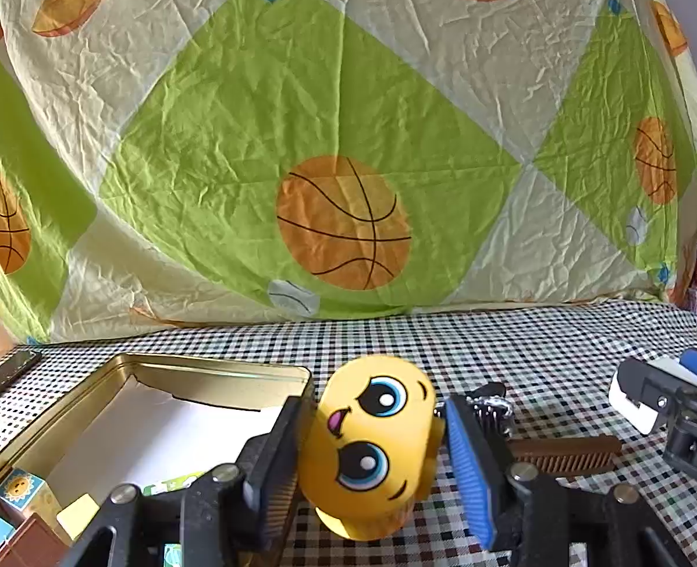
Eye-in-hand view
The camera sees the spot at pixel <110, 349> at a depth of 396mm.
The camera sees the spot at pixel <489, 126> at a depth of 386mm.
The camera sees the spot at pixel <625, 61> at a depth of 368mm.
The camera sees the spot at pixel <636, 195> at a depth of 430mm.
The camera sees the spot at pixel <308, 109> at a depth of 358mm.
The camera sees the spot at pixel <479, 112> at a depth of 380mm.
